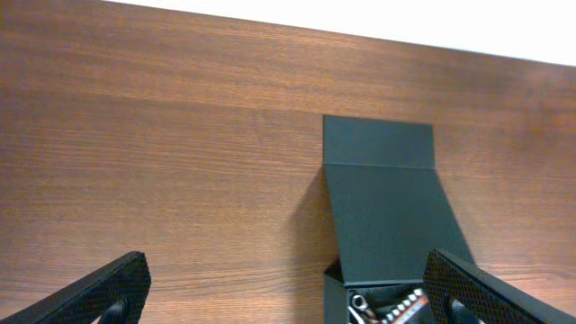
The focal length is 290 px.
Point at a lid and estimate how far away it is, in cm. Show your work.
Position in the image: (394, 220)
Edge pixels: (382, 121), (410, 281)
Apparent size = sqrt((410 - 382)**2 + (281 - 121)**2) = 162 px
Physical size ~ 25.4 cm
Distance = focal length * physical size / apparent size = 290 * 25.4 / 162 = 45.5 cm
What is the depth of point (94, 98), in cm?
41.1
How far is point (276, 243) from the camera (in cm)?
43.0
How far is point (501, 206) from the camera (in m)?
0.518
